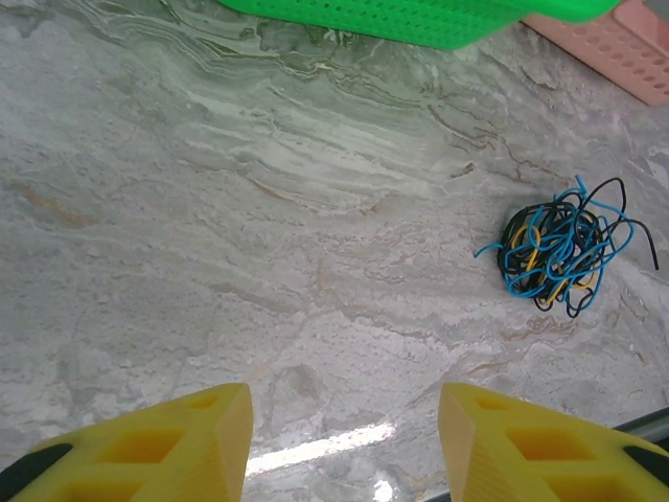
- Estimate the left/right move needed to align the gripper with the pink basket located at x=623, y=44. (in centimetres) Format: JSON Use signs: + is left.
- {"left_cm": -21.8}
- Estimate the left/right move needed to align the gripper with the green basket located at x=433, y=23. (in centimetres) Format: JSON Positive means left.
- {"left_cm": -5.1}
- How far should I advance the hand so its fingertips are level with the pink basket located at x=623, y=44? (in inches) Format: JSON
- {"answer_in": 11.5}
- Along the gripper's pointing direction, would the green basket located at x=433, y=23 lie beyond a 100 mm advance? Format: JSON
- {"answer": true}
